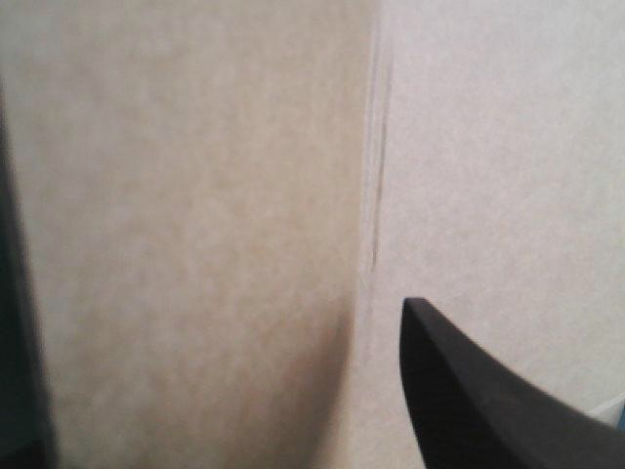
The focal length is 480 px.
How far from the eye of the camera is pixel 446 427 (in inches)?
3.43

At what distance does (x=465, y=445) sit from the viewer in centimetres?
7.7

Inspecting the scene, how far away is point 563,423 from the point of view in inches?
2.63

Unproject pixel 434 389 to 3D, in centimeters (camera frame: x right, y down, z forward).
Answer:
(2.4, 3.4, 9.3)

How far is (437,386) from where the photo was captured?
9.1 centimetres

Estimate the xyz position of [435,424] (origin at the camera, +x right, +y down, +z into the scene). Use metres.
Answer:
(0.024, 0.041, 0.094)

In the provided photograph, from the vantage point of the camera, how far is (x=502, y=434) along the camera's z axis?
0.07m

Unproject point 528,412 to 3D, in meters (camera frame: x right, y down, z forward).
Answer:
(0.032, 0.029, 0.070)

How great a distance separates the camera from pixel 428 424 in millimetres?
98

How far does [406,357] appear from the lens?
0.11m

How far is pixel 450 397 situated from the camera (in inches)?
3.30

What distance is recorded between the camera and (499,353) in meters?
0.23
